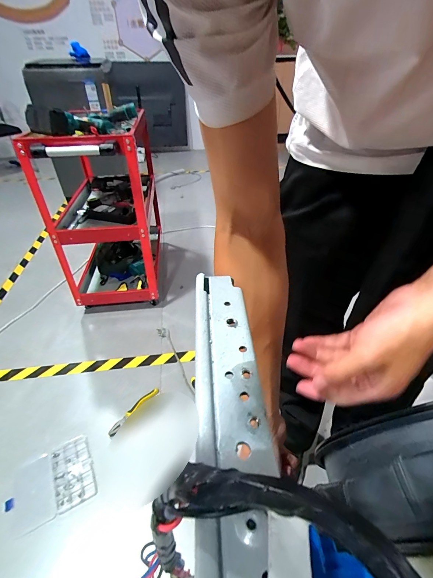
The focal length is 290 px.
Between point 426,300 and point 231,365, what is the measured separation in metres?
0.193

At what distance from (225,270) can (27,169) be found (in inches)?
34.49

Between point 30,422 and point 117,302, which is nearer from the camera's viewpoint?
point 30,422

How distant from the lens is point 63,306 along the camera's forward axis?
1322mm

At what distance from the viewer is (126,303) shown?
128.6 centimetres

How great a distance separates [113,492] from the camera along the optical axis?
754 millimetres

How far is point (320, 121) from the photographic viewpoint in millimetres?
335

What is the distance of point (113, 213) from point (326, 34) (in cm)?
117.8

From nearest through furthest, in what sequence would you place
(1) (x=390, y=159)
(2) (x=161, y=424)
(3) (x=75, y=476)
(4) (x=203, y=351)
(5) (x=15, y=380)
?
(4) (x=203, y=351) < (1) (x=390, y=159) < (3) (x=75, y=476) < (2) (x=161, y=424) < (5) (x=15, y=380)

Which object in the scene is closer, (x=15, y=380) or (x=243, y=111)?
(x=243, y=111)

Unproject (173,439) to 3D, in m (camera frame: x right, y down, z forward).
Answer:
(-0.129, 0.457, 0.872)

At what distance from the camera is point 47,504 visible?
0.726 meters

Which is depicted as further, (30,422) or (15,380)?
(15,380)

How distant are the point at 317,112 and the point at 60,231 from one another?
0.977 m

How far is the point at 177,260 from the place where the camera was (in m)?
1.609

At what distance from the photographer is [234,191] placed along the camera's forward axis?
0.837ft

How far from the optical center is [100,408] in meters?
0.946

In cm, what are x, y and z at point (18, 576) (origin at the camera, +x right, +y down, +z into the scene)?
(-42.0, 61.0, 60.9)

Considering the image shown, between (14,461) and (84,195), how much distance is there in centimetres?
109.3

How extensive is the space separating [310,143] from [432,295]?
25.4 cm

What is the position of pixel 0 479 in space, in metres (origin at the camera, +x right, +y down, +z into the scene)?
(-0.583, 0.512, 0.773)

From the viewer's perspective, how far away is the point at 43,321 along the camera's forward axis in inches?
49.21

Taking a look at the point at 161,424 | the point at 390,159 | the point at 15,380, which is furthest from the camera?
the point at 15,380
